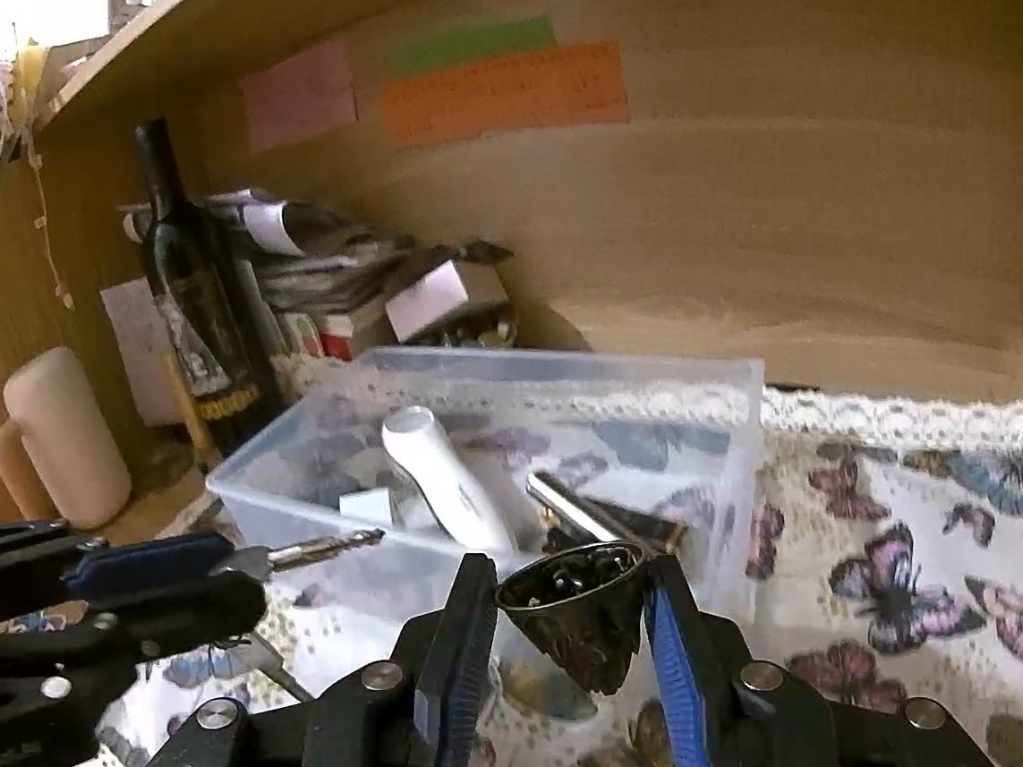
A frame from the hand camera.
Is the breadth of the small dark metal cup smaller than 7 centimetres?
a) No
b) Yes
b
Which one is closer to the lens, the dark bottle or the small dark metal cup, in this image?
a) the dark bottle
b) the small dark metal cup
b
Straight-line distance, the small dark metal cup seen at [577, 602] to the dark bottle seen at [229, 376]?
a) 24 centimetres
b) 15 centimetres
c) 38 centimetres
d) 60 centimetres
c
